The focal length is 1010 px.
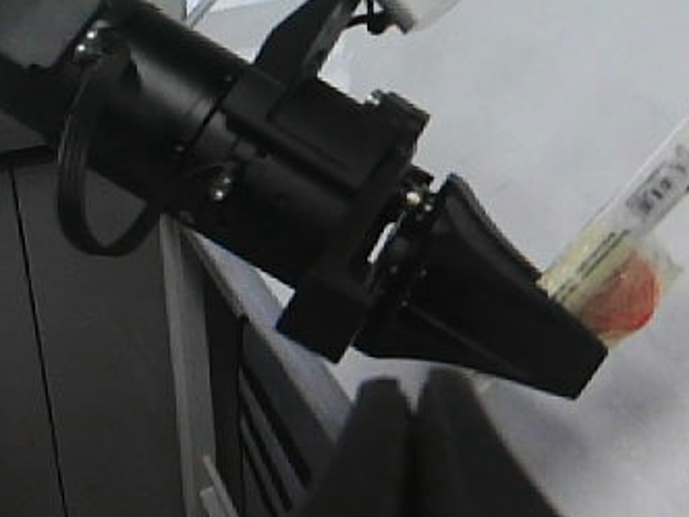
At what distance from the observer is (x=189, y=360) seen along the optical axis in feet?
3.40

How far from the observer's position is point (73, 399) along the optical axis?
1083 millimetres

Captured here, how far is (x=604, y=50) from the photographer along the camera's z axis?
1.572 ft

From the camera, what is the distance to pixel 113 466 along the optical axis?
3.779 ft

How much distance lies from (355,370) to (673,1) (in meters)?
0.23

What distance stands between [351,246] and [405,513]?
199 mm

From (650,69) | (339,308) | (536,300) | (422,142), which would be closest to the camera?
(339,308)

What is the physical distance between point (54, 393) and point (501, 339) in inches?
32.60

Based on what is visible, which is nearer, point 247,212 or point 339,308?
point 339,308

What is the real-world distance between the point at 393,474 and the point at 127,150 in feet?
0.81

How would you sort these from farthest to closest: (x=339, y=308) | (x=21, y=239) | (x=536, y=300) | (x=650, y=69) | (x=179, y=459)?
1. (x=179, y=459)
2. (x=21, y=239)
3. (x=650, y=69)
4. (x=536, y=300)
5. (x=339, y=308)

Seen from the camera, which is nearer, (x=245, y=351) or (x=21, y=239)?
(x=245, y=351)

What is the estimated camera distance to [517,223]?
472 millimetres

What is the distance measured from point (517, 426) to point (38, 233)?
25.60 inches

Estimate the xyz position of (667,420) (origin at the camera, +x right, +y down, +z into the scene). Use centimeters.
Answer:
(11.8, 5.9, 37.1)

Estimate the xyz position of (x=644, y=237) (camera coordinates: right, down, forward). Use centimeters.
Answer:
(9.3, -0.6, 31.0)

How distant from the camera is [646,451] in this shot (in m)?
0.37

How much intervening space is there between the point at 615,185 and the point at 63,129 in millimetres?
236

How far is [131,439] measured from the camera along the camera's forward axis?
1143 millimetres

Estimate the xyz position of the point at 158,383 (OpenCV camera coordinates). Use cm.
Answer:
(-19.6, 13.1, 111.9)

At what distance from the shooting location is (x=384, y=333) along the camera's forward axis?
33.2 centimetres

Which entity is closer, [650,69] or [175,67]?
[175,67]

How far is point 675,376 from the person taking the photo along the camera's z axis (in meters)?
0.38
